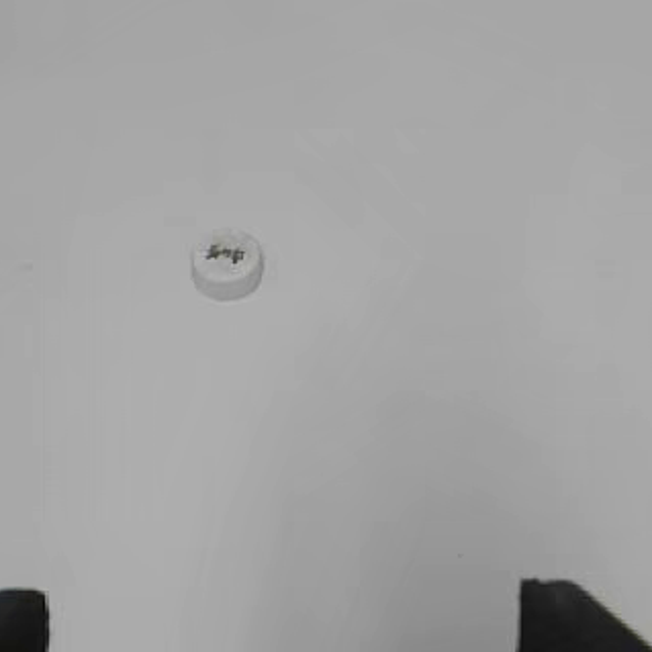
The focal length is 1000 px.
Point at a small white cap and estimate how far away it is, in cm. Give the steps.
Position in the image: (227, 258)
Edge pixels: (193, 264), (262, 264)
Span in pixels = 262 - 193 = 69 px
True span ≈ 2.9 cm
Distance from the camera = focal length · true span / span in pixels = 1000 · 2.9 / 69 = 42.0 cm
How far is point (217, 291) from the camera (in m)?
0.424
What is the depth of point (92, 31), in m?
0.507
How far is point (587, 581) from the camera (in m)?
0.371
